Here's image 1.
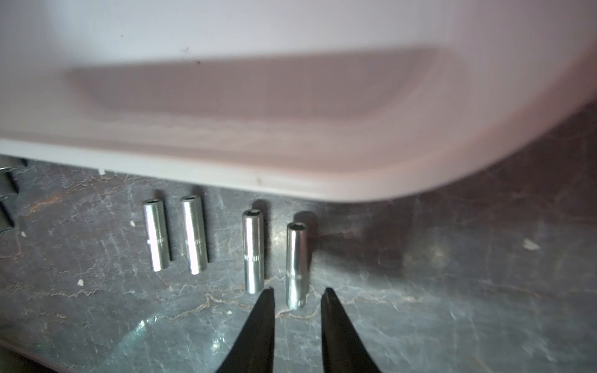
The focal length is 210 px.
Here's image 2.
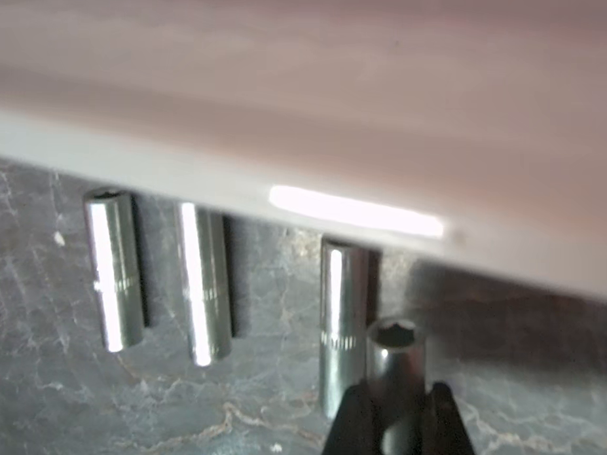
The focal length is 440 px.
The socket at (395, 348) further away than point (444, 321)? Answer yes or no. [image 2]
No

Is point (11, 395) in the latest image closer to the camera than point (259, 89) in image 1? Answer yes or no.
No

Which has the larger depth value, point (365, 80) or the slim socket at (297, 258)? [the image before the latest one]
The slim socket at (297, 258)

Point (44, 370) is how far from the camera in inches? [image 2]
7.8 in

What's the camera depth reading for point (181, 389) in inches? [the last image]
6.5 in

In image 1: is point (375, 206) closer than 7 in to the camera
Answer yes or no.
Yes

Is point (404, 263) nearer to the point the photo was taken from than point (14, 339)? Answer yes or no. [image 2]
Yes

